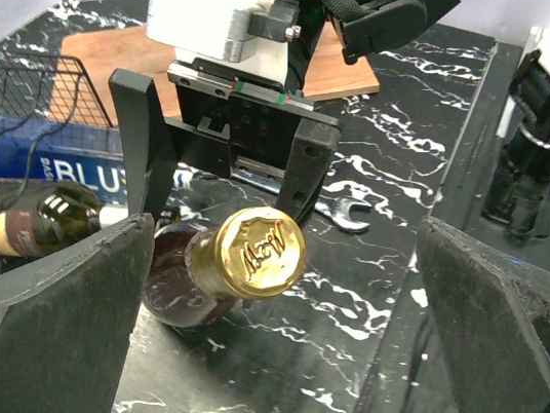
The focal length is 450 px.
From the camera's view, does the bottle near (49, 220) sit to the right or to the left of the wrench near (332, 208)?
left
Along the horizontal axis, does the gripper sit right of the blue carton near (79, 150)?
yes
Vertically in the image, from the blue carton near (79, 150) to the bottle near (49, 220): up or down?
down
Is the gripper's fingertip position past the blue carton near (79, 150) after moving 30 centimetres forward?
yes
